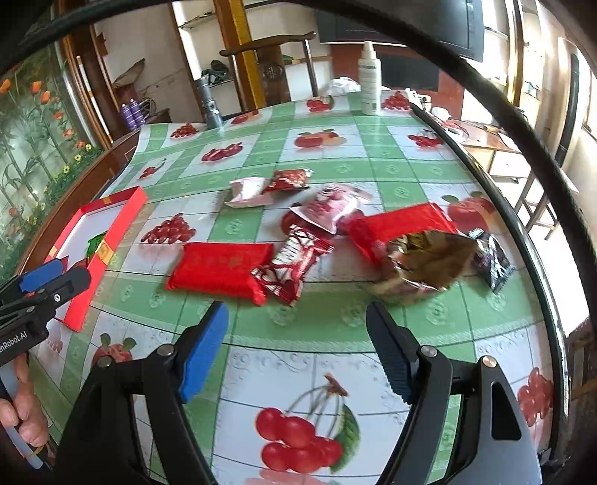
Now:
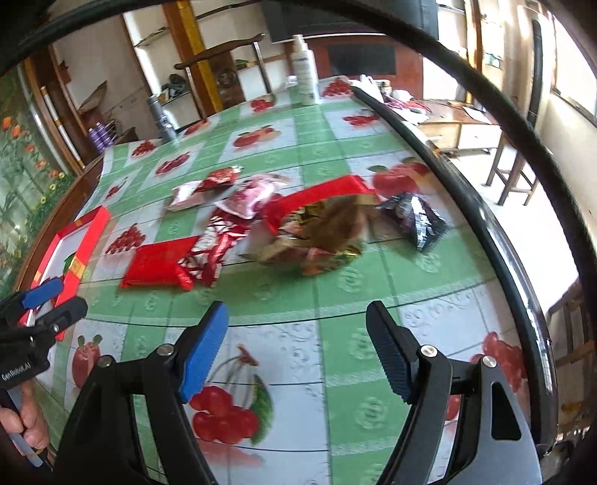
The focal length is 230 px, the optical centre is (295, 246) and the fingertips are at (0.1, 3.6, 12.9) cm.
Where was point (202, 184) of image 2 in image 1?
[272, 183]
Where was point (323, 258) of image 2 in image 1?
[426, 293]
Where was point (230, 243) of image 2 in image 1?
[314, 259]
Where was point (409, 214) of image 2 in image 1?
[486, 254]
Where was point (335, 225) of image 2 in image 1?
[445, 263]
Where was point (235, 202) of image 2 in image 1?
[316, 212]
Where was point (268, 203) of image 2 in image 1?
[352, 219]
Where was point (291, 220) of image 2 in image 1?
[397, 249]
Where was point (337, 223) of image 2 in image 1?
[447, 262]
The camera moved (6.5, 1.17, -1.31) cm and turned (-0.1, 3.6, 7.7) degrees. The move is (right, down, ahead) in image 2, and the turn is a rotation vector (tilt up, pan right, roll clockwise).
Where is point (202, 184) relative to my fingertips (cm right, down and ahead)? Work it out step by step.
Match in image 1: (272, 183)
Lens distortion: too large to triangulate
Depth ≈ 25.4 cm
Right of the camera ≈ -11.3 cm
Down from the camera ≈ -7.5 cm
From the fingertips = (right, down, depth) - fingertips = (-11.3, -7.5, 25.4) - (0.1, 3.6, 12.9) = (-11.4, -11.1, 12.5) cm
Between the fingers? no
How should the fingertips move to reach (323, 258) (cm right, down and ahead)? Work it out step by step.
Match in image 1: (426, 293)
Lens distortion: too large to triangulate
Depth ≈ 15.2 cm
Right of the camera = (x - centre x) · depth / focal length = (323 - 295) · 15.2 / 230 = 1.9 cm
Down from the camera = (y - centre y) · depth / focal length = (258 - 246) · 15.2 / 230 = 0.8 cm
From the fingertips = (right, down, depth) - fingertips = (1.9, 0.8, 15.2) - (0.1, 3.6, 12.9) = (1.8, -2.8, 2.3) cm
Between the fingers? no
